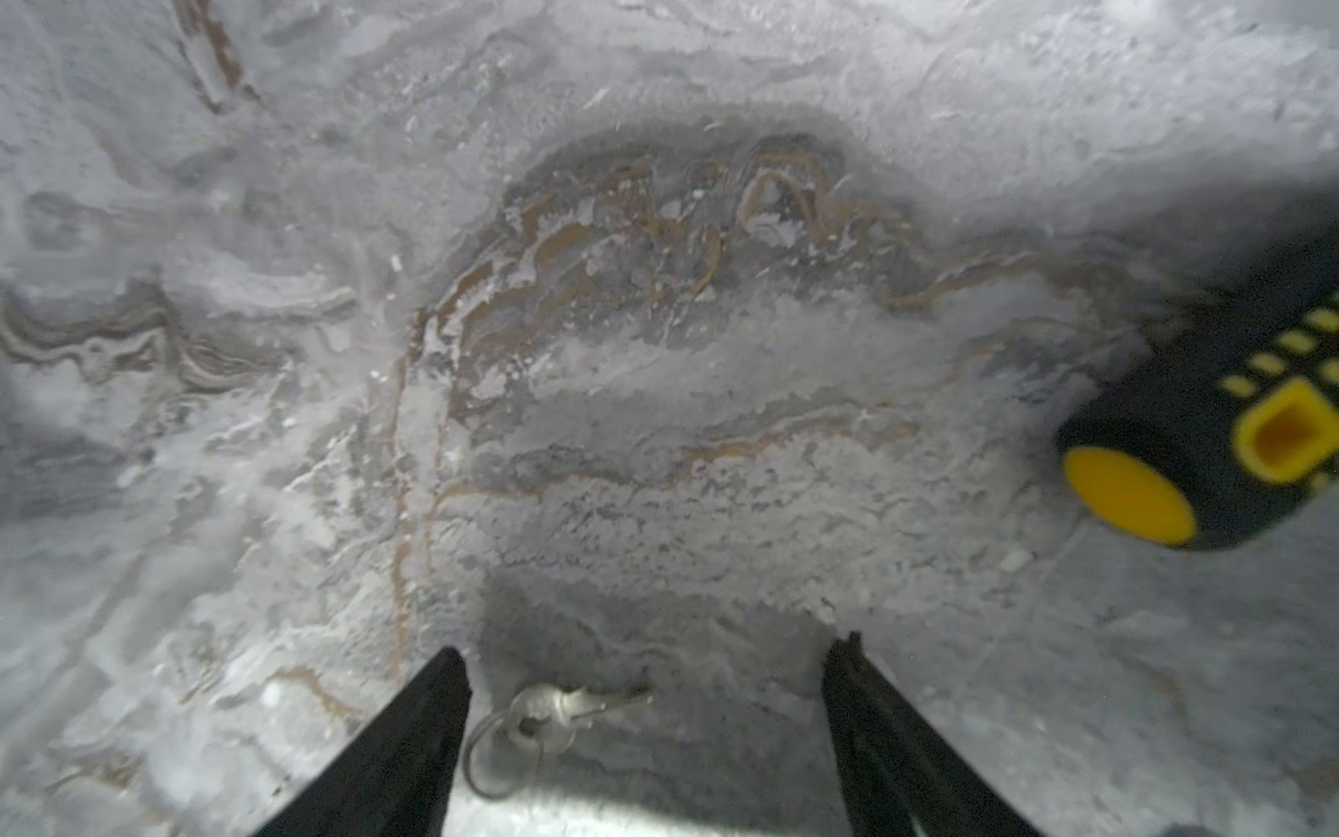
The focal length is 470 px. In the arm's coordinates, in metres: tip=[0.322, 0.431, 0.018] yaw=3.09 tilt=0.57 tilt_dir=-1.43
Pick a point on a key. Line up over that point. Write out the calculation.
Key: at (579, 705)
Spot straight below the gripper: (646, 657)
Error right in the image ≈ -0.015 m
Error up in the image ≈ -0.010 m
Image right, in the arm's axes = (cos(yaw), sin(yaw)) = (cos(3.09), sin(3.09)) = (-0.999, 0.052)
Image up, in the arm's axes = (-sin(yaw), cos(yaw)) = (-0.052, -0.999)
Move = error right × image right + error up × image up = -0.015 × (-0.999, 0.052) + (-0.010) × (-0.052, -0.999) = (0.016, 0.009) m
Target = tip + move = (0.322, 0.431) + (0.016, 0.009) = (0.338, 0.440) m
Length of the move = √(0.016² + 0.009²) = 0.018 m
Lined up to begin with (within 0.02 m)? 0.018 < 0.02, so yes
